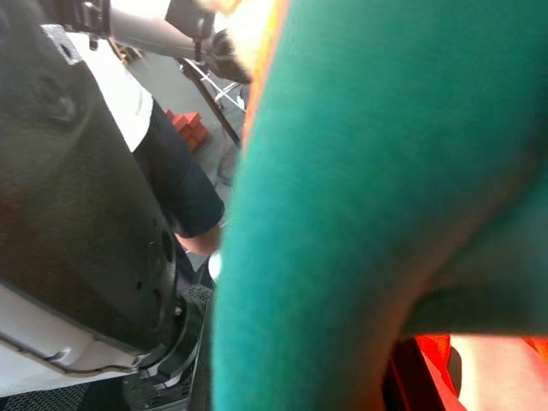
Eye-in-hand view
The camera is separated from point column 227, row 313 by 4.8 cm.
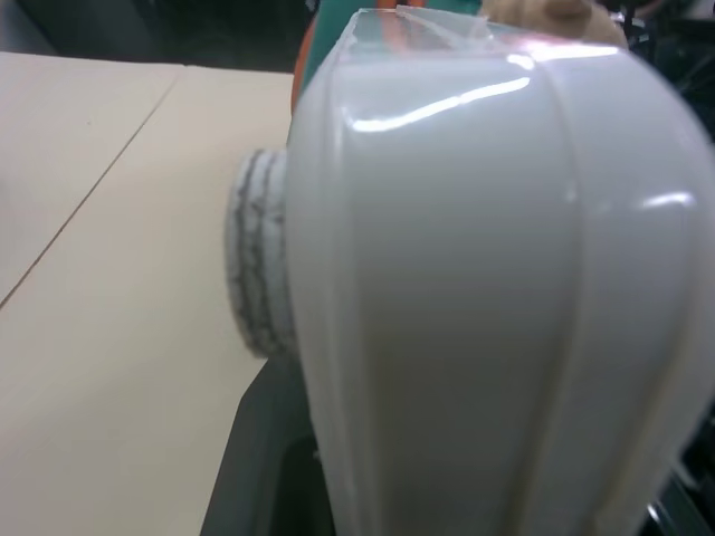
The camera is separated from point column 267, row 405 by 6.3 cm.
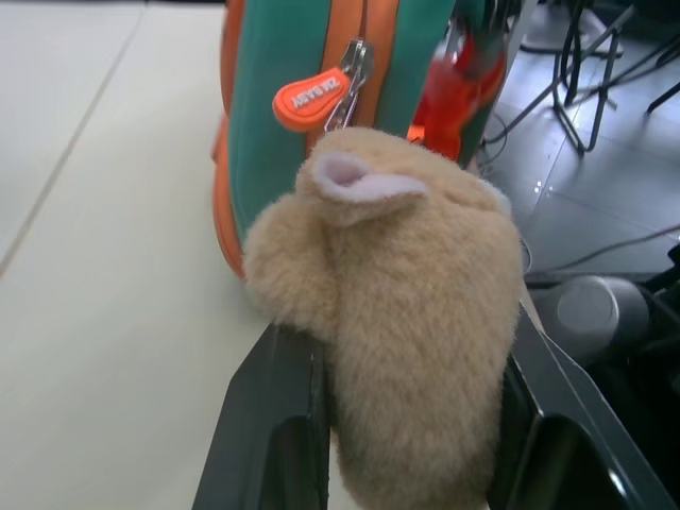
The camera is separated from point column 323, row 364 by 6.7 cm.
